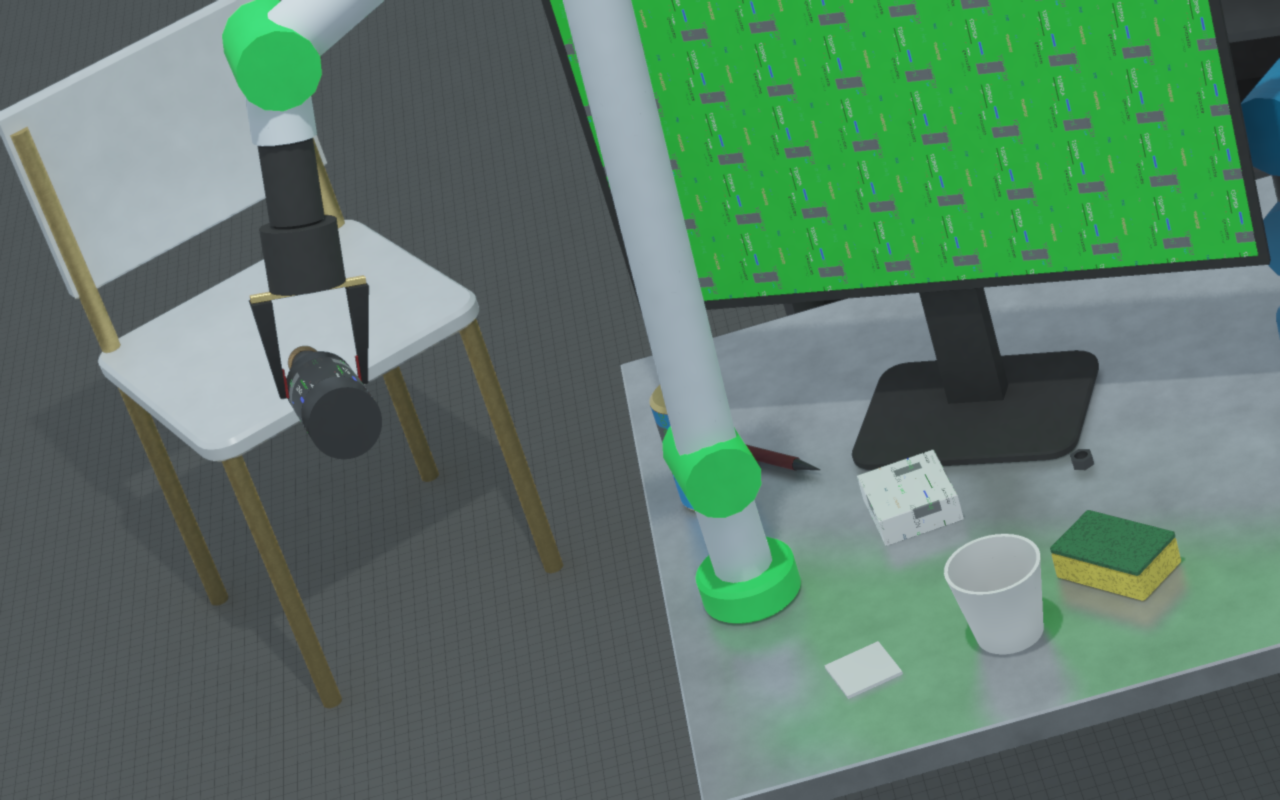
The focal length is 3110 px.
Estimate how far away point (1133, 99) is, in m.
2.725
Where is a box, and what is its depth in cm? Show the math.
Position in the image: (910, 497)
Edges: (869, 511), (950, 484)
Size in the image = sqrt((950 - 869)**2 + (511 - 484)**2) = 85 px
Physical size ~ 7.8 cm
Depth = focal length * physical size / size in the image = 3110 * 7.8 / 85 = 285.4 cm
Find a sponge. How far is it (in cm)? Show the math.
Position in the image: (1115, 554)
Edges: (1059, 539), (1172, 570)
Size in the image = sqrt((1172 - 1059)**2 + (570 - 539)**2) = 117 px
Physical size ~ 10.2 cm
Depth = focal length * physical size / size in the image = 3110 * 10.2 / 117 = 271.1 cm
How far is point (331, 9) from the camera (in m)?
2.494
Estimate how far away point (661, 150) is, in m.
2.580
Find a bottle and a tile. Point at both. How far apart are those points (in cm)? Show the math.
Bottle: at (332, 403), depth ~ 250.2 cm
Tile: at (863, 670), depth ~ 268.9 cm
Gap across the image ~ 49.8 cm
Depth gap = 268.9 - 250.2 = 18.7 cm
Straight-line distance = sqrt(gap across the image**2 + depth gap**2) = sqrt(49.8**2 + 18.7**2) = 53.2 cm
